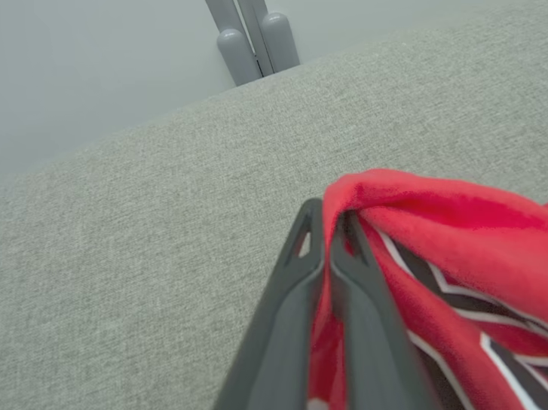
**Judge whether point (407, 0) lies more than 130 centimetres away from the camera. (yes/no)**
no

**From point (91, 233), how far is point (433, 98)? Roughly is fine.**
I get 19 centimetres.

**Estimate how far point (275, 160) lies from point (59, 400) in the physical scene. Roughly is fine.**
Best guess: 14 centimetres.

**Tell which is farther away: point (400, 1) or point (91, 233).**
Point (400, 1).

